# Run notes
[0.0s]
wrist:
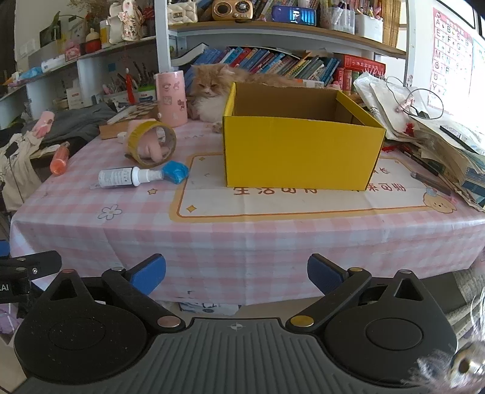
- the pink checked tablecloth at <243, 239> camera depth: 0.273 meters
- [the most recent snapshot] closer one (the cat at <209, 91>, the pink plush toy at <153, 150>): the pink plush toy
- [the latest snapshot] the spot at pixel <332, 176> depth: 0.319 meters
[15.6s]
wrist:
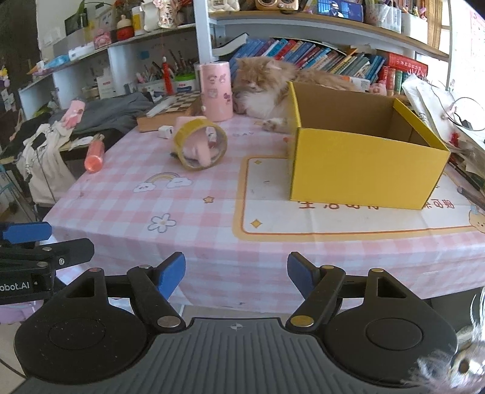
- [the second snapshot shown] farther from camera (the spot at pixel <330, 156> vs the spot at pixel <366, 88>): the spot at pixel <366, 88>
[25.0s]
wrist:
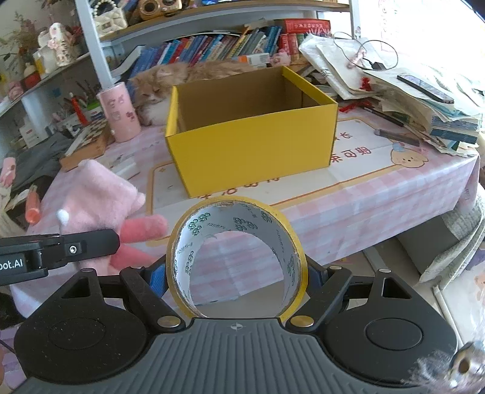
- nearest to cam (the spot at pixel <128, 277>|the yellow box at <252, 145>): the spot at pixel <128, 277>
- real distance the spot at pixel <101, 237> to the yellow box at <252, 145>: 0.229 meters
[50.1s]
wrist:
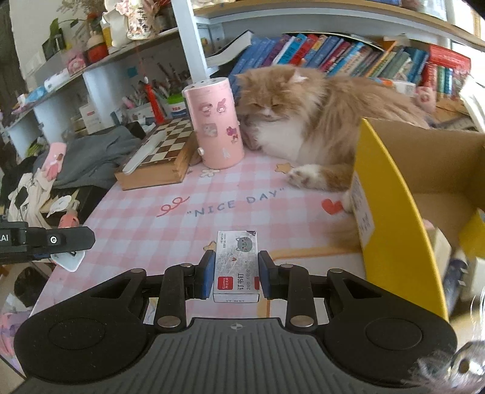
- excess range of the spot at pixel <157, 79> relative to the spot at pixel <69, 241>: 0.590 meters
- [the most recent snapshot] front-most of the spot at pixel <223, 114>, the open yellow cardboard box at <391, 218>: the open yellow cardboard box at <391, 218>
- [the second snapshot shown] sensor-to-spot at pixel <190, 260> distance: 0.274 meters
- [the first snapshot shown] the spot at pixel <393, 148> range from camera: 0.490 meters
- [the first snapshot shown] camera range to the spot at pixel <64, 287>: 0.064 meters
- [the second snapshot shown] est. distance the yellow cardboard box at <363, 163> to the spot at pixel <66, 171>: 0.781 meters
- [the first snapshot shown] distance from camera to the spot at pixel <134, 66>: 0.845 meters
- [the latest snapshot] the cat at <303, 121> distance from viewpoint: 0.368 meters
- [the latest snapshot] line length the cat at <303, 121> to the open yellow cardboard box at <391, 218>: 0.268 meters
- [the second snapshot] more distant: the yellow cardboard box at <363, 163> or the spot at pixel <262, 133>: the spot at pixel <262, 133>
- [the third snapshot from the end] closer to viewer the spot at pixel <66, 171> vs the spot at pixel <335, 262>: the spot at pixel <335, 262>
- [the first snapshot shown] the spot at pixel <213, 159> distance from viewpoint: 0.425 meters
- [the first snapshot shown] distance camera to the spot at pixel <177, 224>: 0.281 meters
